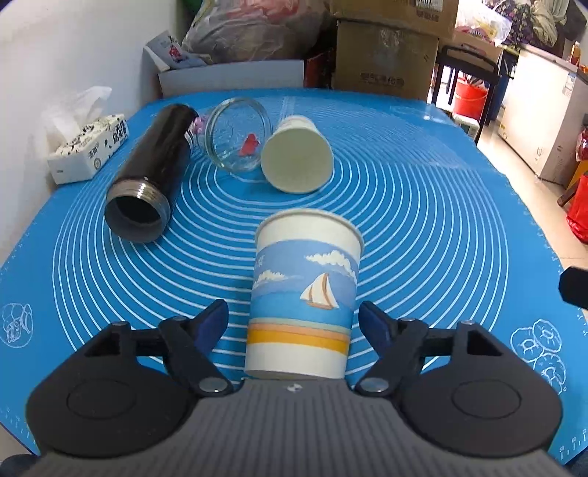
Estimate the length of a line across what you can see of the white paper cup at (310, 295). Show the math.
Physical span ≈ 5.2 cm
Edge pixels: (252, 290), (355, 299)
Span in the image = √((355 - 252)² + (299 - 290)²) = 103 px
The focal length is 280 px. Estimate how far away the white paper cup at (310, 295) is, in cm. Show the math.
Distance = focal length · physical span / span in the image = 280 · 5.2 / 103 = 14.1 cm
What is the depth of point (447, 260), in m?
0.214
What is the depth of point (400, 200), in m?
0.271
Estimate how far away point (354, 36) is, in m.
0.493
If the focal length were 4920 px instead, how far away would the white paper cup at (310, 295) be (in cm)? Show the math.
Distance = focal length · physical span / span in the image = 4920 · 5.2 / 103 = 248.4 cm
